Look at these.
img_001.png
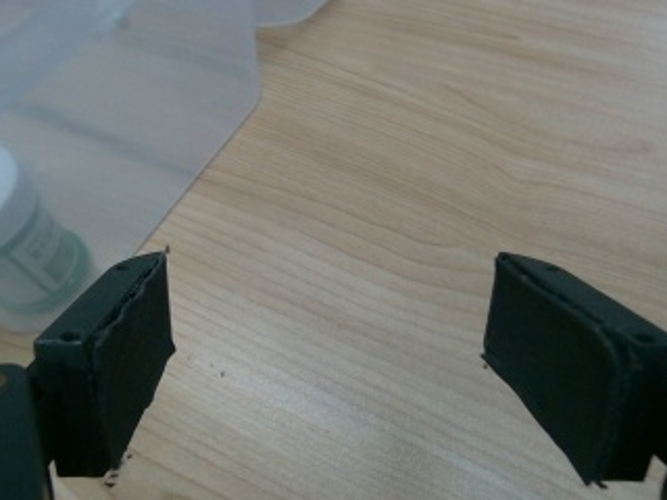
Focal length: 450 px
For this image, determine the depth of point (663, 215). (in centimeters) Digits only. 20.6
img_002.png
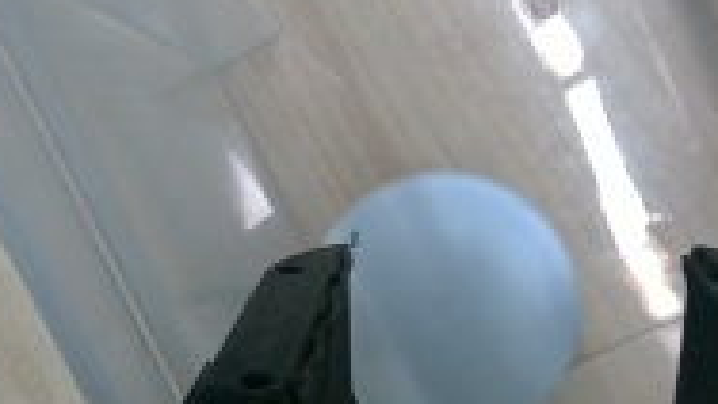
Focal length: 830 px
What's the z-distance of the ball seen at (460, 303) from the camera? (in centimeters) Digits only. 17.7
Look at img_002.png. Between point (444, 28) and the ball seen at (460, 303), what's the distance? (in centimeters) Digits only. 5.8
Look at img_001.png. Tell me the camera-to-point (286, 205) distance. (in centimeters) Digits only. 20.0
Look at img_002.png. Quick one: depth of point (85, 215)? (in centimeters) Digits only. 18.7
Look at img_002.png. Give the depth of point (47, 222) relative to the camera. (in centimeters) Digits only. 18.7
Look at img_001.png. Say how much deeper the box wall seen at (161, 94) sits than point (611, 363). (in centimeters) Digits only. 9.8
